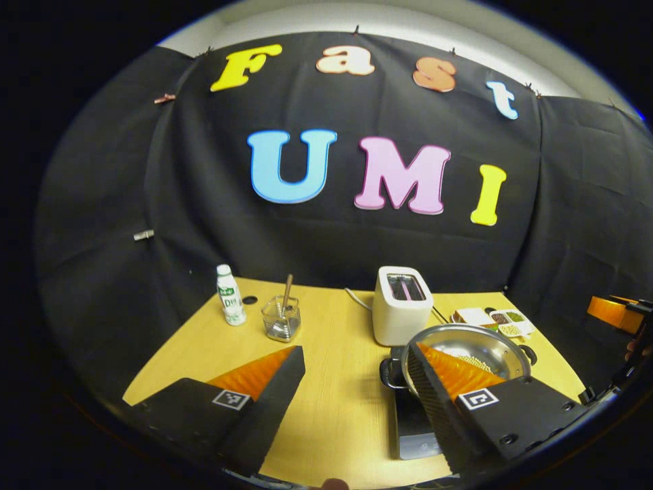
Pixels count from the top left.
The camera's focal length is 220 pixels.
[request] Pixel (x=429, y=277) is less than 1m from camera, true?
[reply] yes
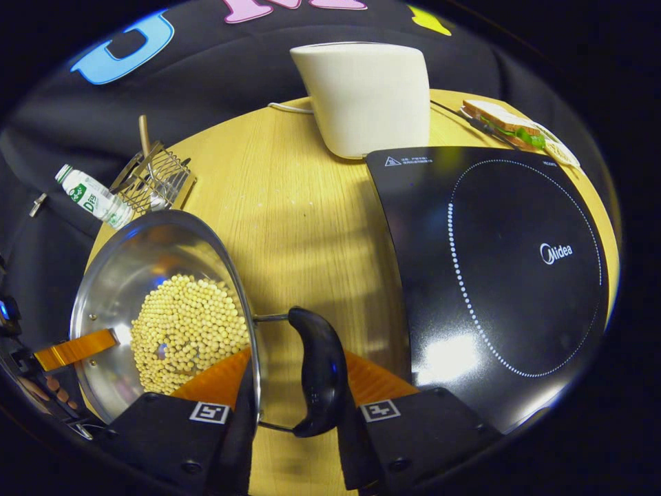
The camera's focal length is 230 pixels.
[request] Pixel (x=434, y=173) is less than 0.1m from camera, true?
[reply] no
